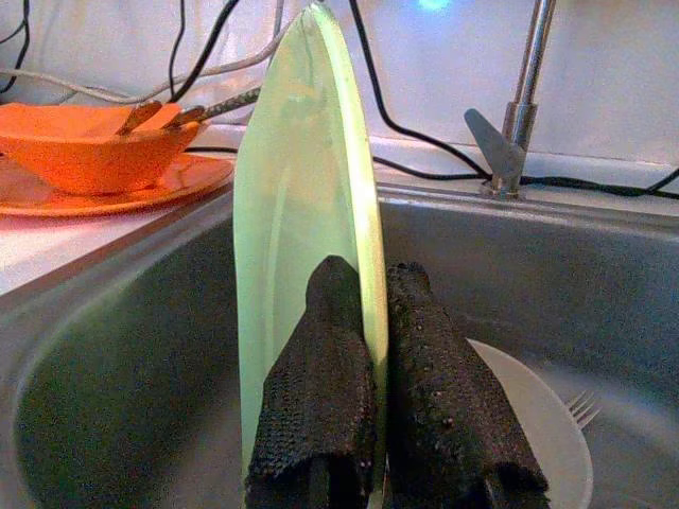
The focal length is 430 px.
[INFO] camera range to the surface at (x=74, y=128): 406 mm
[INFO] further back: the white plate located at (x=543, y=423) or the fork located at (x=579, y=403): The fork
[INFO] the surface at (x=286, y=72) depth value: 152 mm
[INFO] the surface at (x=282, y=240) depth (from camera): 185 mm
